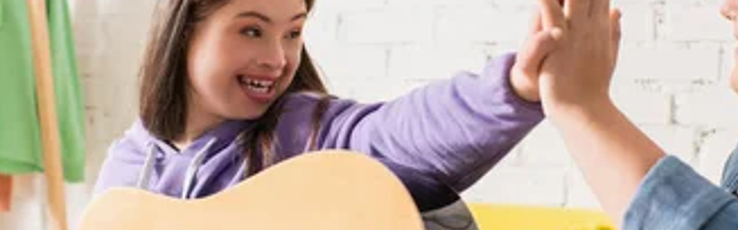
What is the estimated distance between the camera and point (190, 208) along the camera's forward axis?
5.27ft

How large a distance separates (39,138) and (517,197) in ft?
3.93

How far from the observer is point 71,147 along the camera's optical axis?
3227mm

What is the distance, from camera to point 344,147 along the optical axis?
1.61m

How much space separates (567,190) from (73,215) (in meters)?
1.32

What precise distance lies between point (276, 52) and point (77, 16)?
175 centimetres

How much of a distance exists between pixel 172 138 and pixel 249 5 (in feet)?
0.70

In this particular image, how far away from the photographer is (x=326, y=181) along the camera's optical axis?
4.77 ft

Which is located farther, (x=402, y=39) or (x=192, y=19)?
(x=402, y=39)

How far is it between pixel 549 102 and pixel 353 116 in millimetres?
466

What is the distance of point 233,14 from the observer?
1.69 metres

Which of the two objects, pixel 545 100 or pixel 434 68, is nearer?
pixel 545 100

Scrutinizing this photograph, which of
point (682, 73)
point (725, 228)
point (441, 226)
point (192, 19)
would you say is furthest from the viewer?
point (682, 73)

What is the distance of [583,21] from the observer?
3.86ft

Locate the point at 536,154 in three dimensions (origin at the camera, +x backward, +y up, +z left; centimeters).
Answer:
(-263, -7, -31)

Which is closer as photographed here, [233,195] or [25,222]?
[233,195]

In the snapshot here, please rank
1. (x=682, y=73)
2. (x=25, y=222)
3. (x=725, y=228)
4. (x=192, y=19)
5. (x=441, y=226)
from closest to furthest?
(x=725, y=228), (x=441, y=226), (x=192, y=19), (x=682, y=73), (x=25, y=222)

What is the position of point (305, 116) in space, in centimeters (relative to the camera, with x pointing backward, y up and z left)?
(-168, 0, 7)

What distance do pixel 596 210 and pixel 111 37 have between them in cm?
131

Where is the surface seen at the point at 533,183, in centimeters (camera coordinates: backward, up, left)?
(-263, -13, -30)

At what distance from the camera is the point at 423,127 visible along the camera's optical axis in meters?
1.47

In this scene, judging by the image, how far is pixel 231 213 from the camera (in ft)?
5.09

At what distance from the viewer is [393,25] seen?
9.17 ft
